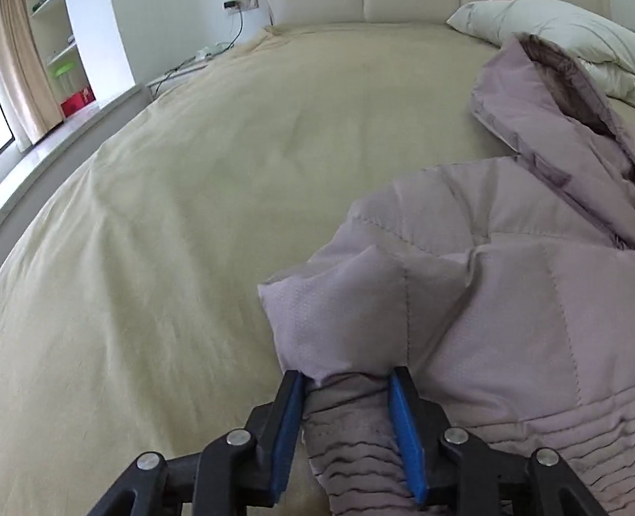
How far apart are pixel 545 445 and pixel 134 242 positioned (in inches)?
9.66

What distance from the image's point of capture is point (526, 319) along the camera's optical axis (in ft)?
0.316

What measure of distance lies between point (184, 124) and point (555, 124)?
389mm

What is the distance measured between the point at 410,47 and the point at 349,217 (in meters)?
0.747

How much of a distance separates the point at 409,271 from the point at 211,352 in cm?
8.8

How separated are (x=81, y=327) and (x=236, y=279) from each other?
0.341 ft

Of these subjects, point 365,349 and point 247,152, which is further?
point 247,152

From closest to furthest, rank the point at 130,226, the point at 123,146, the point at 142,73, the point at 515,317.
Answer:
the point at 515,317 < the point at 130,226 < the point at 123,146 < the point at 142,73

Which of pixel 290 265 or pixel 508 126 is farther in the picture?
pixel 508 126

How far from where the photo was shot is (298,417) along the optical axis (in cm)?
8.9

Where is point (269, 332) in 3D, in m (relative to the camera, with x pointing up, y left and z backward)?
(-0.031, 0.021, -0.129)

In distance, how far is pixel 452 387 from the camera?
0.096 m

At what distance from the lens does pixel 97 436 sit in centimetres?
9.8

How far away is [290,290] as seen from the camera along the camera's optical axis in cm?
11.5

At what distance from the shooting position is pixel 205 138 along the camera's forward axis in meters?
0.294

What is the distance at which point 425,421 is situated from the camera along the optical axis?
0.241 ft

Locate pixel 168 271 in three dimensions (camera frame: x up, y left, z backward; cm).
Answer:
(-0.6, 8.4, -16.3)

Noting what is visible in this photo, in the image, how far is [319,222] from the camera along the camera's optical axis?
175mm

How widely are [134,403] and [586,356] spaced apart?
0.610 feet

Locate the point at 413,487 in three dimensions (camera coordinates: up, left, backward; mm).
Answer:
(-55, -23, -58)

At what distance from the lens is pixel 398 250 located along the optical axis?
132 millimetres

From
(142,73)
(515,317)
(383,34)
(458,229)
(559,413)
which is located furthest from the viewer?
(142,73)

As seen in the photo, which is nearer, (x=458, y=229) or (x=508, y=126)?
(x=458, y=229)
